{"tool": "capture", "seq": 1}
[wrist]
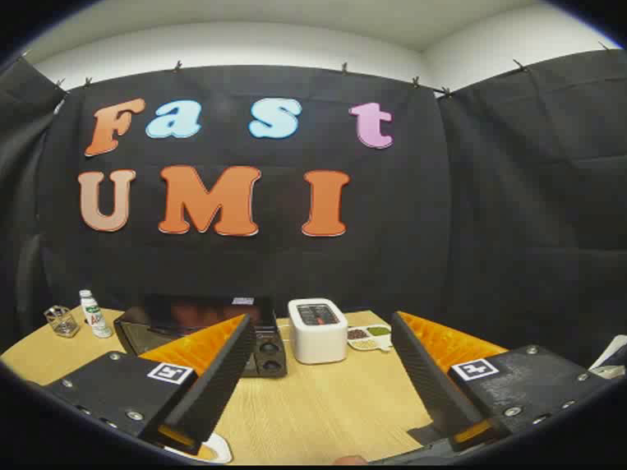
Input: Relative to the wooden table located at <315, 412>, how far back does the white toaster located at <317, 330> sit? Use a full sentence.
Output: Relative to the camera, the white toaster located at <317, 330> is deeper than the wooden table located at <315, 412> by 154 mm.
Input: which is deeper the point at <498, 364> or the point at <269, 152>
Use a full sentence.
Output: Seen from the camera, of the point at <498, 364> and the point at <269, 152> the further one is the point at <269, 152>.
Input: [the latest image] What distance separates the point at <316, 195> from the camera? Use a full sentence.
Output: The point at <316, 195> lies at roughly 996 mm from the camera.
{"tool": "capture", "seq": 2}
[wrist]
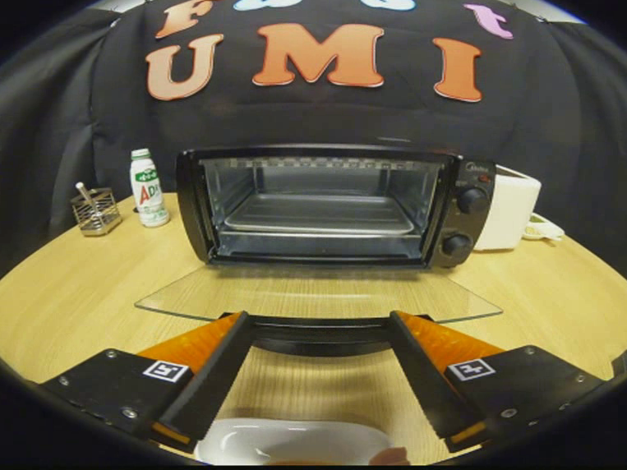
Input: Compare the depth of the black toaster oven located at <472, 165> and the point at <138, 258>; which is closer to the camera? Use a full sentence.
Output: Looking at the black toaster oven located at <472, 165> and the point at <138, 258>, what sits nearer the lens is the black toaster oven located at <472, 165>.
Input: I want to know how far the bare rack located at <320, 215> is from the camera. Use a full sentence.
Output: Looking through the camera, the bare rack located at <320, 215> is about 374 mm away.
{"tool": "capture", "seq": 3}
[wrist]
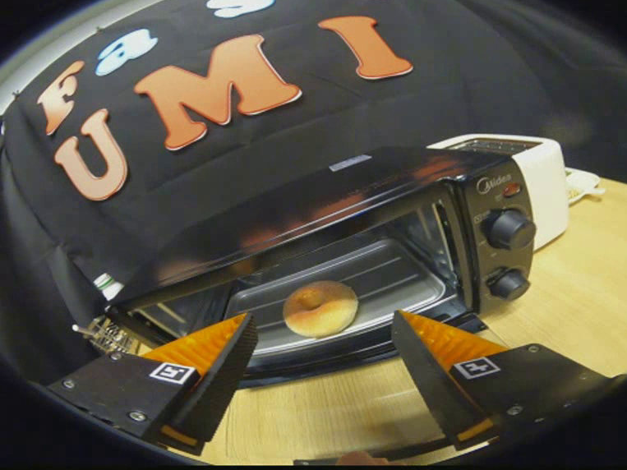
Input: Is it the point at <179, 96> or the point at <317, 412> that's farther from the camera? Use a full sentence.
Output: Comparing the point at <179, 96> with the point at <317, 412>, the object at greater depth is the point at <179, 96>.
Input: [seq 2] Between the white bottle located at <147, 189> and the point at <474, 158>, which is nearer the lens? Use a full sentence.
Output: Looking at the point at <474, 158> and the white bottle located at <147, 189>, what sits nearer the lens is the point at <474, 158>.
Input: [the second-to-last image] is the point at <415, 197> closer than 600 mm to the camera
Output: Yes
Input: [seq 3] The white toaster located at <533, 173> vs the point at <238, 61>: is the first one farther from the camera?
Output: No
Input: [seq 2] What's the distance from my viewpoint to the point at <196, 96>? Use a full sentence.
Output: Seen from the camera, the point at <196, 96> lies at a depth of 653 mm.
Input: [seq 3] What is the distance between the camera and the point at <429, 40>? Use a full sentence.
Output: From where the picture was taken, the point at <429, 40> is about 490 mm away.
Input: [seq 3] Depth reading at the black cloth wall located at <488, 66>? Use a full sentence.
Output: The black cloth wall located at <488, 66> sits 513 mm from the camera.
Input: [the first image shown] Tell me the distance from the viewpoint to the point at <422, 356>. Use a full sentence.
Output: In camera coordinates, the point at <422, 356> has a depth of 98 mm.
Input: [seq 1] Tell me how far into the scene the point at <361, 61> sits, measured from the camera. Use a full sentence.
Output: The point at <361, 61> appears at a camera distance of 1184 mm.
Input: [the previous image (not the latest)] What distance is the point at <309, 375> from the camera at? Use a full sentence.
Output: The scene depth at the point at <309, 375> is 207 mm.
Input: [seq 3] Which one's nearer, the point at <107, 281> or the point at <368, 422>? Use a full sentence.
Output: Comparing the point at <107, 281> and the point at <368, 422>, the smaller distance from the camera belongs to the point at <368, 422>.
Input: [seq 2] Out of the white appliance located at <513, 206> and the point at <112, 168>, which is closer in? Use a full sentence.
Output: The nearer to the camera, of the white appliance located at <513, 206> and the point at <112, 168>, is the white appliance located at <513, 206>.
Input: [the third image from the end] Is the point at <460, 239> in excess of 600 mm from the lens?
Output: Yes
